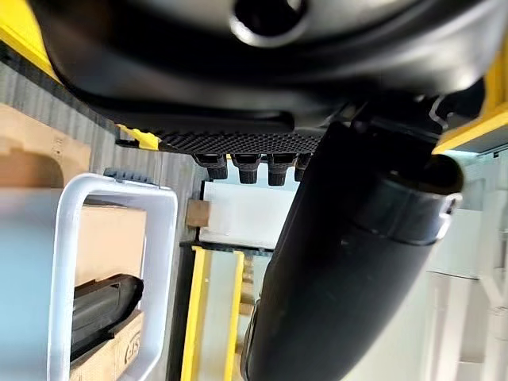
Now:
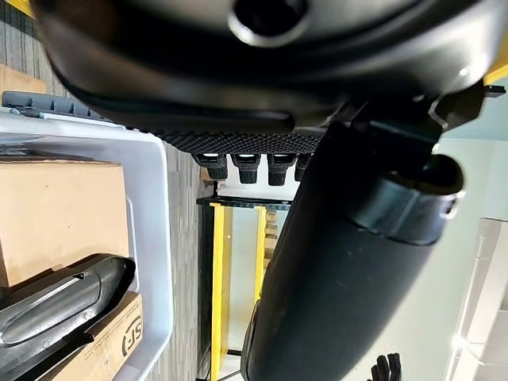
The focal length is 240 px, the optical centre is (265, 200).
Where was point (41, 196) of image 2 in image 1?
[101, 228]
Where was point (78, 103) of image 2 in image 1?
[135, 171]
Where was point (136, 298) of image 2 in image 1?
[140, 315]
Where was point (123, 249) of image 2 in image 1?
[136, 273]
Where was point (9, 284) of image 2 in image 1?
[75, 285]
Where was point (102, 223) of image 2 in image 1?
[128, 251]
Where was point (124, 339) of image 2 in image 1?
[127, 348]
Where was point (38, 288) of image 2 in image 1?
[88, 291]
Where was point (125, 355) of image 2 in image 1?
[125, 363]
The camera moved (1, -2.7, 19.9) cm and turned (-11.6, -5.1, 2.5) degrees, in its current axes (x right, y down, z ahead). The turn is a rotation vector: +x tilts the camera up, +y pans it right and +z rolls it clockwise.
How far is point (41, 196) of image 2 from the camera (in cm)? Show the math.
Match in image 1: (101, 228)
Lens distortion: small
With the camera's turn undone = (101, 228) rotated by (11.6, 5.1, -2.5) degrees = (132, 185)
Shift in x = 132 - 41 = 91 px
Pixels from centre = 132 - 265 = -133 px
Depth = (focal length × move right - pixels from centre × move ahead) / shift = (240 × 1 - (-133) × 19.9) / 91 = (240 - (-2646.7)) / 91 = 2886.7 / 91 = 31.7 cm
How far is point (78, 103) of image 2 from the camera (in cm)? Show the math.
Match in image 1: (135, 171)
Lens distortion: small
With the camera's turn undone = (135, 171) rotated by (11.6, 5.1, -2.5) degrees = (154, 128)
Shift in x = 154 - 78 = 76 px
Pixels from centre = 154 - 265 = -111 px
Depth = (focal length × move right - pixels from centre × move ahead) / shift = (240 × 1 - (-111) × 19.9) / 76 = (240 - (-2208.9)) / 76 = 2448.9 / 76 = 32.2 cm
